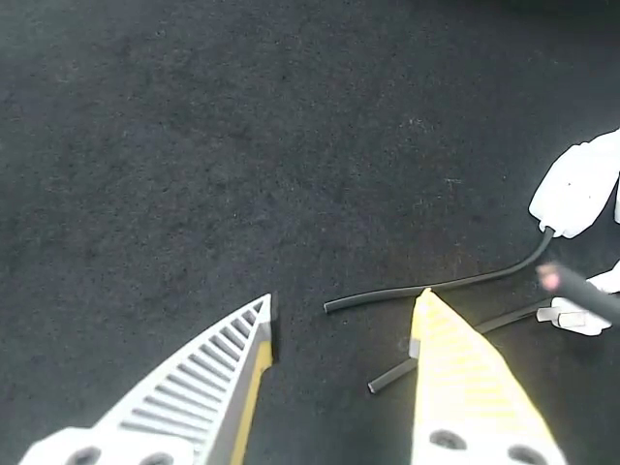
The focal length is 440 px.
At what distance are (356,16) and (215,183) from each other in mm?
155

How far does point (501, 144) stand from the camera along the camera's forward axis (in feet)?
0.847

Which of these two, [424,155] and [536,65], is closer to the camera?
[424,155]

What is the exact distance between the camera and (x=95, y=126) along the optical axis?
231 millimetres

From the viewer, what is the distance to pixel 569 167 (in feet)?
0.767

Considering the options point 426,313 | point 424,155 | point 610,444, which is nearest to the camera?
point 426,313

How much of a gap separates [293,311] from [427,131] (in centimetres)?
13.4

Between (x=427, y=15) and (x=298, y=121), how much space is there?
131mm

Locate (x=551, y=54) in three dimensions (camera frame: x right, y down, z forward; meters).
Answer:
(0.170, -0.116, 0.298)

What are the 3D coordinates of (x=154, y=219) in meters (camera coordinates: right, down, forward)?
(-0.070, -0.004, 0.213)

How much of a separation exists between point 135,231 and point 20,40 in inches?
5.53

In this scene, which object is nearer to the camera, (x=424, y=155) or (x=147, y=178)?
(x=147, y=178)

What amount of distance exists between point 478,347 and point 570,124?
230 millimetres

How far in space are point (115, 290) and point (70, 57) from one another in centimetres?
14.2

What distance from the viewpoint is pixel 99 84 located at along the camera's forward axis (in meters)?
0.243

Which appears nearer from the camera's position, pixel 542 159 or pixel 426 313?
pixel 426 313

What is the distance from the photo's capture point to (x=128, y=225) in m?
0.210

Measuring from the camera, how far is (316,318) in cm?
20.1

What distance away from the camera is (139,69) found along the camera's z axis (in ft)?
0.822

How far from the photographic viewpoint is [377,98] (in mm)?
262

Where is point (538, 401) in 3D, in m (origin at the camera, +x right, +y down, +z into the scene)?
(0.106, 0.078, 0.197)

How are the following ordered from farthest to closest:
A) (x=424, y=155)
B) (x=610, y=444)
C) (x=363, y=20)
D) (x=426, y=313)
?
(x=363, y=20)
(x=424, y=155)
(x=610, y=444)
(x=426, y=313)

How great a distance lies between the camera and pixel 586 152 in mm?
233
